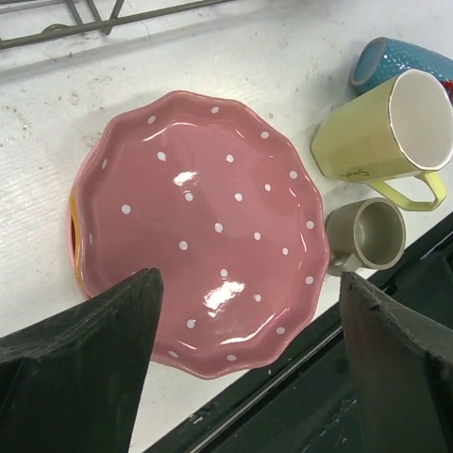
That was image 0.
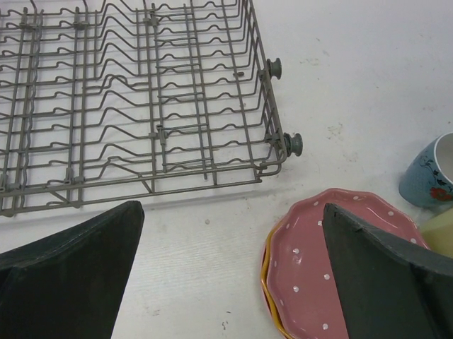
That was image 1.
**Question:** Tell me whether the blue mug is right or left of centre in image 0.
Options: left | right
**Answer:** right

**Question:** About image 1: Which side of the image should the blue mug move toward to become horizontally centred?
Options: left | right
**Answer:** left

